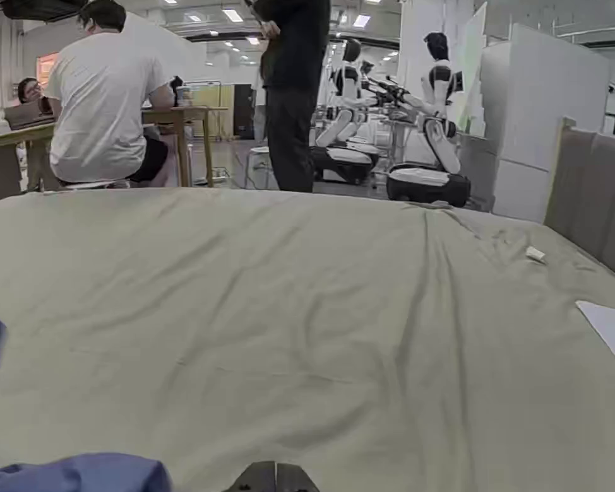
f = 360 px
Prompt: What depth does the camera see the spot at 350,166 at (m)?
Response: 3.70 m

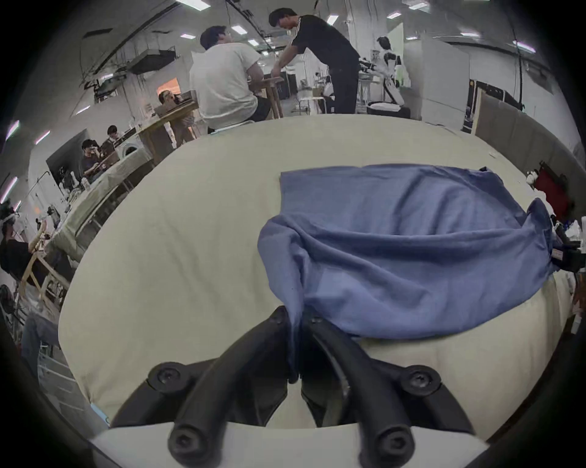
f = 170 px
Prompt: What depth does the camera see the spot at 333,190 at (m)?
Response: 0.27 m

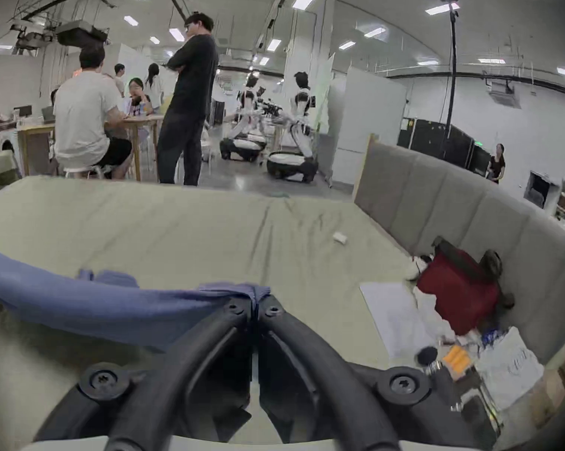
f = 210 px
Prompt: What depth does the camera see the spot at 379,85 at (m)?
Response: 2.40 m

